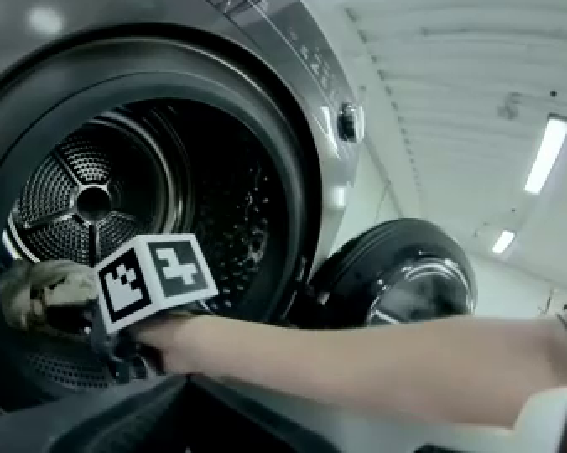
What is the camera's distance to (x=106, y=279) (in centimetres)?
17.9

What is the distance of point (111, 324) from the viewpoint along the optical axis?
0.171 meters

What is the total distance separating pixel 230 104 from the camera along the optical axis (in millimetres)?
244

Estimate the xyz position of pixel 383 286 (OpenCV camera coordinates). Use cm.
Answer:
(16.1, 9.0, 41.6)

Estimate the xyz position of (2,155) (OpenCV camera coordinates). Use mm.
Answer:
(-172, -55, 94)

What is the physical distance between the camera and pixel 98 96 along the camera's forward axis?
139 mm

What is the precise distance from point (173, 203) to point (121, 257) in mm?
558

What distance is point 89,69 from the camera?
0.423 ft

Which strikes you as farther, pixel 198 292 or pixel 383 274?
pixel 383 274

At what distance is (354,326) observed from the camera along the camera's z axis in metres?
0.399

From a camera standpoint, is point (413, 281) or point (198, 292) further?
point (413, 281)

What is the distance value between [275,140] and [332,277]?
22.7 cm

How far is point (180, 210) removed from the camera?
70.8 cm

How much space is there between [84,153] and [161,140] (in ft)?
0.697

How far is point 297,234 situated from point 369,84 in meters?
2.664

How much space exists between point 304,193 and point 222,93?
0.192 m

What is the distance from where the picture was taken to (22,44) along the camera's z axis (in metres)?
0.084

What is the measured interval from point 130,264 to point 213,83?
7.21 inches

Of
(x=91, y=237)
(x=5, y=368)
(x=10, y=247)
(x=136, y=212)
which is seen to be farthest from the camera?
(x=136, y=212)

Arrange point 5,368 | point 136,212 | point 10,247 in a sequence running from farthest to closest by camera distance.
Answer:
1. point 136,212
2. point 10,247
3. point 5,368

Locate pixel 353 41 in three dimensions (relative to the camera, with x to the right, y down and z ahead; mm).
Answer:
(695, -1561, 2065)

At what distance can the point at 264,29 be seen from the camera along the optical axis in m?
0.235

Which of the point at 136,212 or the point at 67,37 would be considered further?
the point at 136,212
